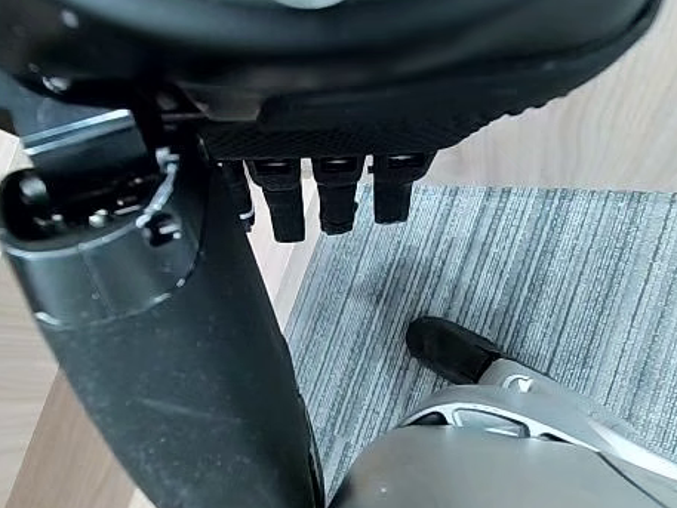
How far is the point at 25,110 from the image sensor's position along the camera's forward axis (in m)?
0.051

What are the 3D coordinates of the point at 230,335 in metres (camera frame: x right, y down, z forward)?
(-0.016, 0.012, 0.066)

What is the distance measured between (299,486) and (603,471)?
106mm

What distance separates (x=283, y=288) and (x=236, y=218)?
57.7 centimetres

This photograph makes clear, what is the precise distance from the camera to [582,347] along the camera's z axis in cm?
55.6

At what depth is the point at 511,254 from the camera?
23.61 inches

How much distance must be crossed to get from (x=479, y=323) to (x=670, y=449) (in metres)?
0.224

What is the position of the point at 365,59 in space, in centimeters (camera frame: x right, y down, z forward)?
(0.3, -2.1, 5.0)

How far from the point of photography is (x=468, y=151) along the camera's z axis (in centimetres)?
49.6

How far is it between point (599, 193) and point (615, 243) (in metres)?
0.064

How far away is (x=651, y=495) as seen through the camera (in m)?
0.098

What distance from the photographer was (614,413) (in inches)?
21.03

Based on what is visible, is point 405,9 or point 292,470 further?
point 292,470

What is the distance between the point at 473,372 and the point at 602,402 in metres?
0.140

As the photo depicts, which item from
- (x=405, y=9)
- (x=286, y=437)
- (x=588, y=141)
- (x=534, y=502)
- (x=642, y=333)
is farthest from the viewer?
(x=642, y=333)

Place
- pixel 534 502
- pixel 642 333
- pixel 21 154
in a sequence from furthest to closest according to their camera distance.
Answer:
pixel 642 333
pixel 21 154
pixel 534 502

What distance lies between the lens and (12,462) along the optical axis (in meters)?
0.597

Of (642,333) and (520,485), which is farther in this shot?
(642,333)

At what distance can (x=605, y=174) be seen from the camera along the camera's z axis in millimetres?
505

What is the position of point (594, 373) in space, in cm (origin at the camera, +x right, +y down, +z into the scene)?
(28.7, 13.6, 54.8)

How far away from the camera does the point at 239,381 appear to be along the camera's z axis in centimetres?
6.9

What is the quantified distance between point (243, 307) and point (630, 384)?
1.938ft

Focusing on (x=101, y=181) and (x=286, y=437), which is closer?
(x=101, y=181)
